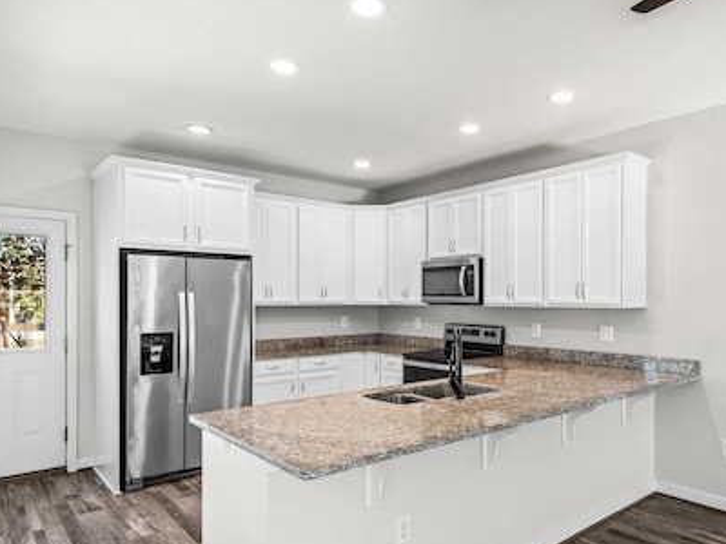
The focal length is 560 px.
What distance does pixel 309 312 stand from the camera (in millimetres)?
5927

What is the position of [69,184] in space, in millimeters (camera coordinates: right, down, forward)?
(-2250, -672, 4812)

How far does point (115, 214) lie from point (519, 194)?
9.81 feet

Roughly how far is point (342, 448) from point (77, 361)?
3.59 m

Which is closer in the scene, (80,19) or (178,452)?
(80,19)

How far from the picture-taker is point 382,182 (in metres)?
6.07

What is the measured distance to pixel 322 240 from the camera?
5.63m

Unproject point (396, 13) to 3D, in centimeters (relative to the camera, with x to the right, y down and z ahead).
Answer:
(16, -112, 250)

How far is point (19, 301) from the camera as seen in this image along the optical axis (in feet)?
15.2

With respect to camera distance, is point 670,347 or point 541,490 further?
point 670,347

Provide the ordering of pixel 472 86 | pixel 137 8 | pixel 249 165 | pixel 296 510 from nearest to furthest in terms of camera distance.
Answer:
pixel 296 510, pixel 137 8, pixel 472 86, pixel 249 165

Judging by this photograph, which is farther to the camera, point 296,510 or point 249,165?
point 249,165

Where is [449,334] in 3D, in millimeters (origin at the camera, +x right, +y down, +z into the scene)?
(844, 606, 5265)

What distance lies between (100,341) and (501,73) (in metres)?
3.57

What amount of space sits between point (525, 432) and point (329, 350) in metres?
3.10

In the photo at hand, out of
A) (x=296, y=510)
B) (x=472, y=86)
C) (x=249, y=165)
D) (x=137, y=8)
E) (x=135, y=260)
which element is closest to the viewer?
(x=296, y=510)

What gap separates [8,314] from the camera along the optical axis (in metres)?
4.58

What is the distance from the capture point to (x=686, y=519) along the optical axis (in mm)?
3179

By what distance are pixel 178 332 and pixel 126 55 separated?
6.68ft

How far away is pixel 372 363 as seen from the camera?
543cm

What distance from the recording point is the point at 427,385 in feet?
10.4

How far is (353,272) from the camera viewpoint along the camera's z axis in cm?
578

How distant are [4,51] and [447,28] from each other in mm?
2254
